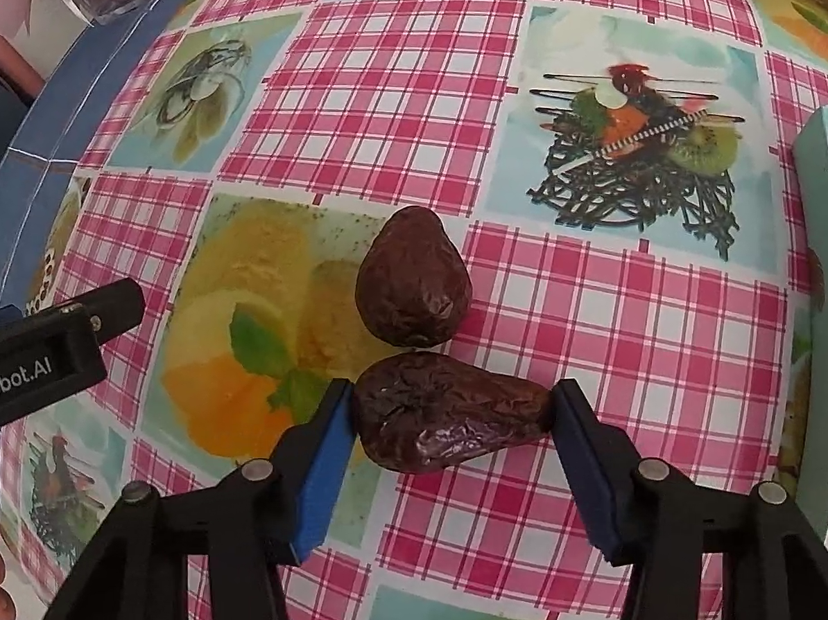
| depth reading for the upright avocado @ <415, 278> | 11.8 cm |
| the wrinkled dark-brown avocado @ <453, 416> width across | 3.1 cm |
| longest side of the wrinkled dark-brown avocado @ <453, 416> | 5.0 cm |
